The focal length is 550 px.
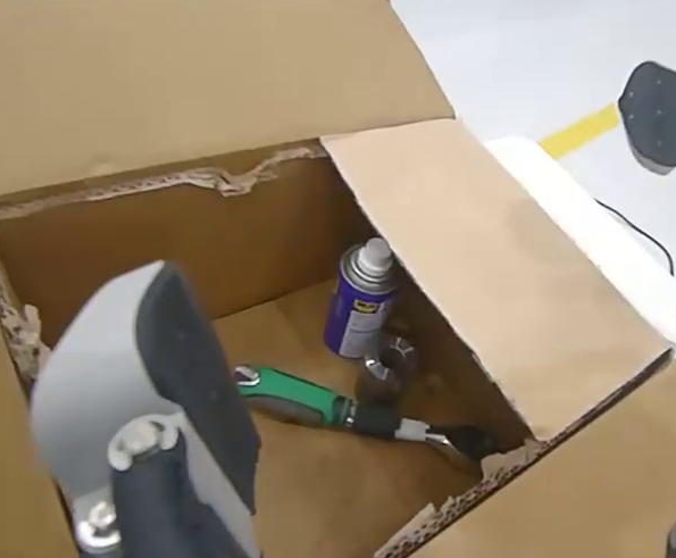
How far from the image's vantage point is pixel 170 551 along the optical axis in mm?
76

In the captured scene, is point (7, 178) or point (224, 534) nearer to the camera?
point (224, 534)

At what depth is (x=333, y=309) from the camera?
1.330ft

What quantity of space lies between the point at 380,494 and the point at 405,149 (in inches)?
9.44

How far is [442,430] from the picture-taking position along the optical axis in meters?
0.391

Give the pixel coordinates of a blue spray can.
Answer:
[356,298]

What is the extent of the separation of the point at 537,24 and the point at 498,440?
2.486 metres

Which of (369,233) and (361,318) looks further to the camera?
(369,233)

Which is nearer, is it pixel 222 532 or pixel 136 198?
pixel 222 532

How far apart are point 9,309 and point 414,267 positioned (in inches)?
7.67

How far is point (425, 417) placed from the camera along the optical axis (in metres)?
0.421

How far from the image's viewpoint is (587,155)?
5.990ft

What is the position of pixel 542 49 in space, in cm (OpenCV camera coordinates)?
(87.5, -100.3, 222.2)

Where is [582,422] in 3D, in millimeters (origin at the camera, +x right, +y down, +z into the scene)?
(128, 77, 268)

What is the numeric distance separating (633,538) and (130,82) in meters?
0.354

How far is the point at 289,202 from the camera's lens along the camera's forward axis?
0.385m

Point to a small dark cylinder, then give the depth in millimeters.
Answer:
(389, 365), 399 millimeters

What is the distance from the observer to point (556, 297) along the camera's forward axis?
0.315 meters

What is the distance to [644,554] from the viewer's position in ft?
0.718
